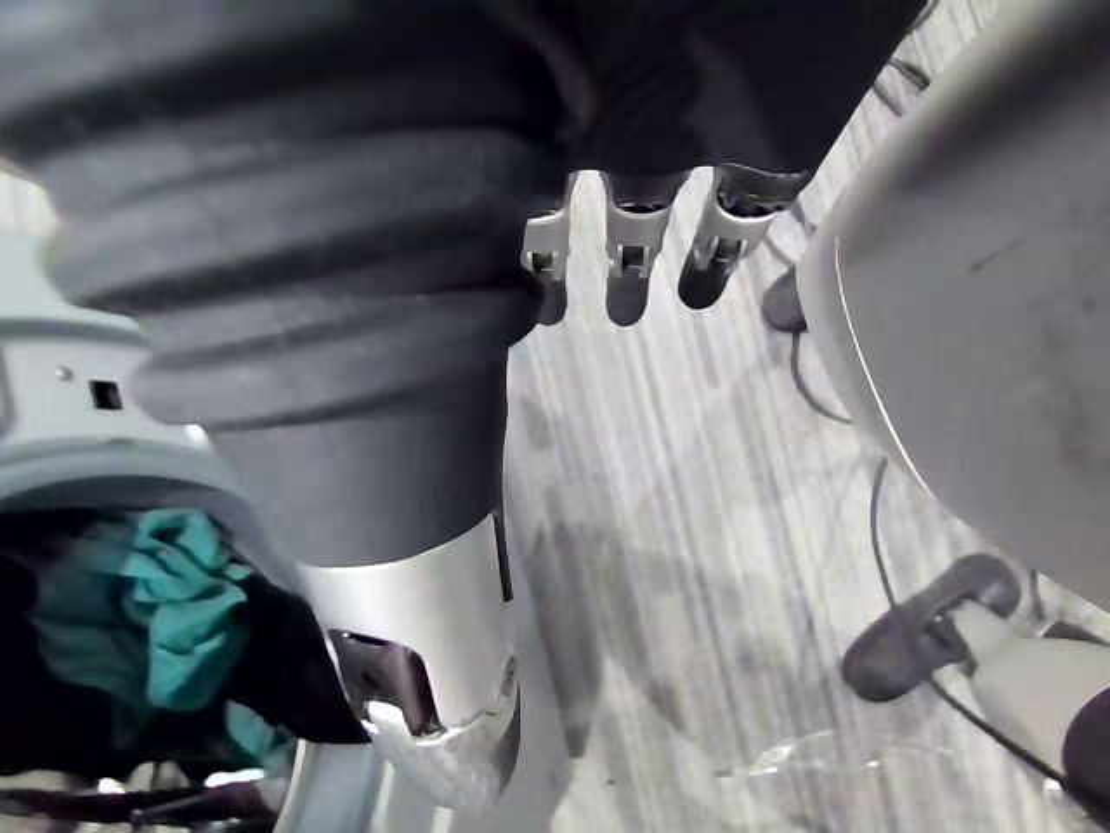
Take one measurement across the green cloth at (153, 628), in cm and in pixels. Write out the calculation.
Physical size ≈ 13.6 cm
Endpoints: (99, 521), (195, 710)
Apparent size = √((195 − 99)² + (710 − 521)²) = 212 px
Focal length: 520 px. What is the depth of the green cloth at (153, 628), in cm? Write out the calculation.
Distance = focal length × physical size / apparent size = 520 × 13.6 / 212 = 33.4 cm
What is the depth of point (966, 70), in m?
0.12
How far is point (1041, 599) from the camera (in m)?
0.49
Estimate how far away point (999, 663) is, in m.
0.50
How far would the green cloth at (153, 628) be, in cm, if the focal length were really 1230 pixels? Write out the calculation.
Distance = focal length × physical size / apparent size = 1230 × 13.6 / 212 = 78.9 cm
